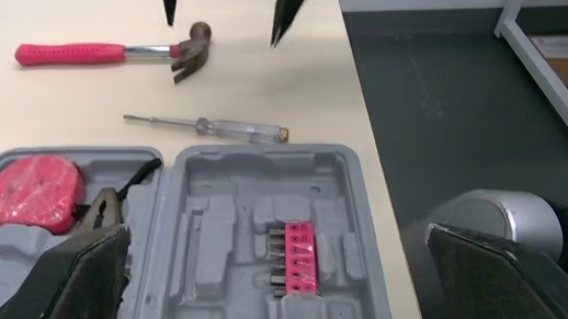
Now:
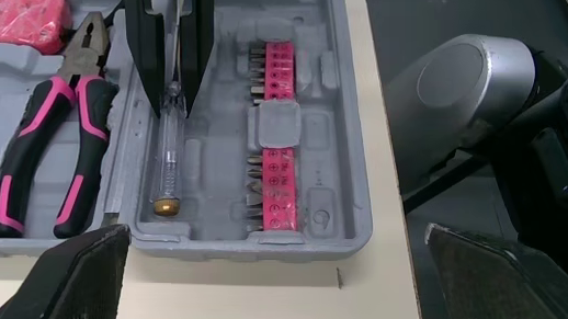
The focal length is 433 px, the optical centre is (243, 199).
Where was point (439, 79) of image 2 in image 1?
hidden
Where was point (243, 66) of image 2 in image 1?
[262, 247]
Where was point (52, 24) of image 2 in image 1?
[64, 202]
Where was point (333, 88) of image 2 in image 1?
[359, 278]
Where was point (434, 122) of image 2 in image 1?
hidden
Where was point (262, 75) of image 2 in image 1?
[282, 261]
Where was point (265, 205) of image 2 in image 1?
out of view
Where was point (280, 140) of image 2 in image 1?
out of view
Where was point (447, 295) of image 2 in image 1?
on the gripper
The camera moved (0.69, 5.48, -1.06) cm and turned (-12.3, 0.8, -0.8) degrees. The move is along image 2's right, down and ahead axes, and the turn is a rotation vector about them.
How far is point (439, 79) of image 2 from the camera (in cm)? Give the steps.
Same point in image 1: hidden, so can't triangulate
Depth by eye ≈ 35.3 cm
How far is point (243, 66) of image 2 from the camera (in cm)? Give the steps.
Same point in image 1: (262, 247)
Lens distortion: small
Corrected for the turn = (262, 247) rotated by (12.3, -0.8, 0.8) degrees = (256, 154)
Parallax in y = 154 − 66 = 88 px
Pixels from centre = 154 − 199 = -45 px
Depth = (focal length × move down − pixels from centre × move ahead) / parallax = (433 × 5.48 − (-45) × (-1.06)) / 88 = (2372.84 − 47.7) / 88 = 2325.14 / 88 = 26.4 cm
